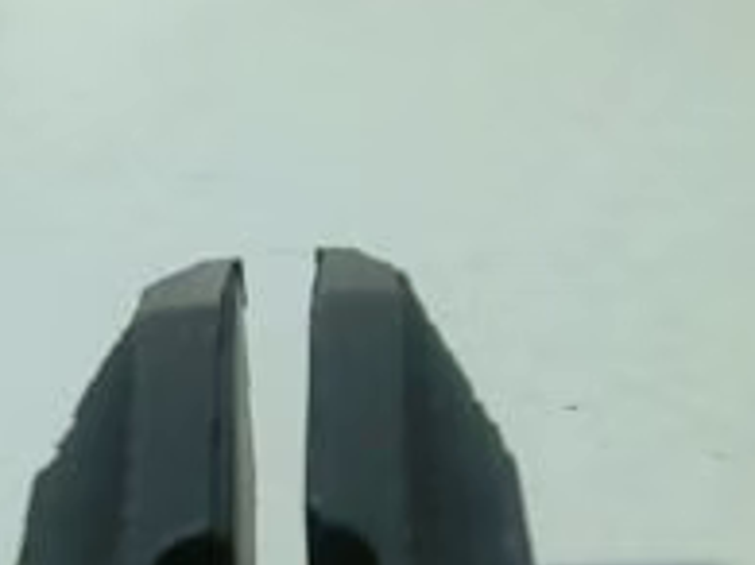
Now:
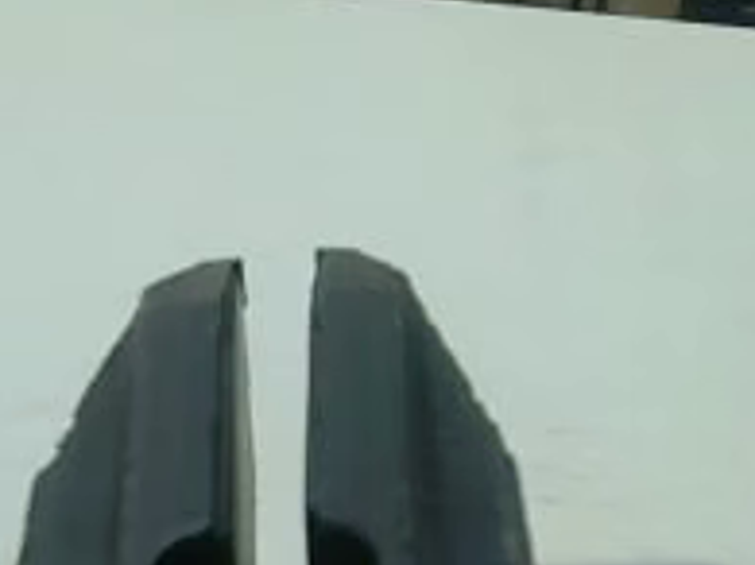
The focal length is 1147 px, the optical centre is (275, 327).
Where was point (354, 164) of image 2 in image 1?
[640, 102]
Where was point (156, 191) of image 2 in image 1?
[440, 86]
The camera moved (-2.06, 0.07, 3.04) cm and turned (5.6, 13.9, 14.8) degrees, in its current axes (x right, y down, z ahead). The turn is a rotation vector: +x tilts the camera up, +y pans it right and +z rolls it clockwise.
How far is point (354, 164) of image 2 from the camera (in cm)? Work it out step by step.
Same point in image 1: (640, 102)
Lens distortion: small
Corrected for the turn = (640, 102) rotated by (-5.6, -13.9, -14.8) degrees = (299, 176)
Shift in x = 299 - 354 = -55 px
Pixels from centre = 299 - 275 = 24 px
Depth = (focal length * move right - pixels from centre * move ahead) / shift = (1147 * (-2.06) - 24 * 3.04) / (-55) = (-2362.82 - 72.96) / (-55) = -2435.78 / (-55) = 44.3 cm
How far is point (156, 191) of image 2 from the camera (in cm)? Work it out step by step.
Same point in image 1: (440, 86)
Lens distortion: small
Corrected for the turn = (440, 86) rotated by (-5.6, -13.9, -14.8) degrees = (111, 202)
Shift in x = 111 - 156 = -45 px
Pixels from centre = 111 - 275 = -164 px
Depth = (focal length * move right - pixels from centre * move ahead) / shift = (1147 * (-2.06) - (-164) * 3.04) / (-45) = (-2362.82 - (-498.56)) / (-45) = -1864.26 / (-45) = 41.4 cm
